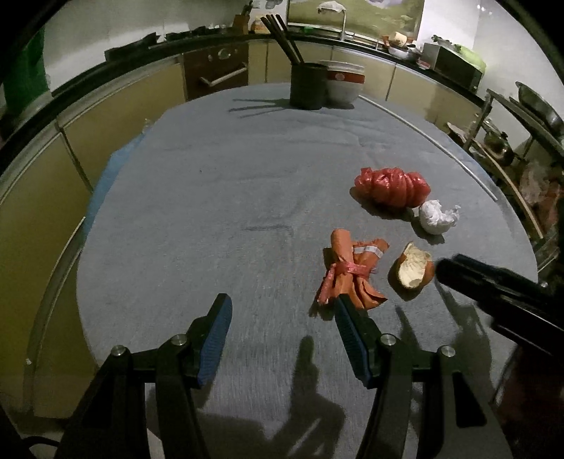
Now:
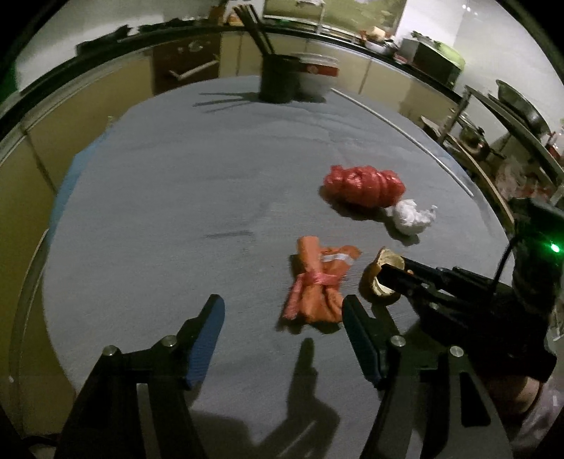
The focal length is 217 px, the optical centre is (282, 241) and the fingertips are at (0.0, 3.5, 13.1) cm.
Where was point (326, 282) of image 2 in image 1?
[357, 271]
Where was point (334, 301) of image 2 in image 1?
[364, 289]
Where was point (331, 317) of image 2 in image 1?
[361, 304]
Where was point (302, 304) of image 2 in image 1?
[335, 291]
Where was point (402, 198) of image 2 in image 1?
[428, 199]
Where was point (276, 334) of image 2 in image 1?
[309, 319]
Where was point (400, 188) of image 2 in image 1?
[425, 189]
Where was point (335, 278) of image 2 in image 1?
[365, 268]
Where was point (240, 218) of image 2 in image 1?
[277, 214]
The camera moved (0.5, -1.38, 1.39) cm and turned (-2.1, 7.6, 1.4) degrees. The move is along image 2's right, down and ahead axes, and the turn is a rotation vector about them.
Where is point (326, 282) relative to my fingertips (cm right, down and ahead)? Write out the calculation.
Match in image 1: (357, 271)
Lens distortion: small
Corrected for the turn = (357, 271) rotated by (2.1, -7.6, -1.4) degrees = (326, 261)
Shift in y = 261 - 282 = -21 px
Pixels from centre = 261 - 241 = 20 px
Depth = (focal length · move down - pixels from centre · move ahead) / shift = (217 · (-1.38) - 20 · 1.39) / (-21) = (-299.46 - 27.8) / (-21) = -327.26 / (-21) = 15.6 cm
Right of the camera = (x - centre x) · depth / focal length = (326 - 282) · 15.6 / 217 = 3.2 cm
Down from the camera = (y - centre y) · depth / focal length = (282 - 241) · 15.6 / 217 = 2.9 cm
Offset = (right, down, depth) - fingertips = (3.2, 2.9, 15.6) - (0.0, 3.5, 13.1) = (3.2, -0.6, 2.5) cm
Would the fingertips close on that exact spot? no
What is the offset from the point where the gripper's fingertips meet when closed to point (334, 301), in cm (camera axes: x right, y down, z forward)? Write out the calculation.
Match in image 1: (364, 289)
Lens distortion: small
Corrected for the turn = (364, 289) rotated by (2.1, -7.6, -1.4) degrees = (333, 277)
Shift in y = 277 - 301 = -24 px
Pixels from centre = 277 - 241 = 36 px
Depth = (focal length · move down - pixels from centre · move ahead) / shift = (217 · (-1.38) - 36 · 1.39) / (-24) = (-299.46 - 50.04) / (-24) = -349.5 / (-24) = 14.6 cm
Right of the camera ≈ 3.7 cm
Down from the camera ≈ 4.2 cm
Offset = (right, down, depth) - fingertips = (3.7, 4.2, 14.6) - (0.0, 3.5, 13.1) = (3.7, 0.7, 1.5) cm
Would the fingertips close on that exact spot? maybe
